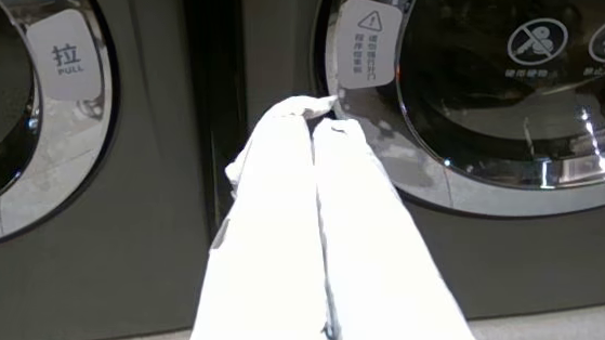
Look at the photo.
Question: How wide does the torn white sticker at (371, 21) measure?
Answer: Approx. 5.5 cm

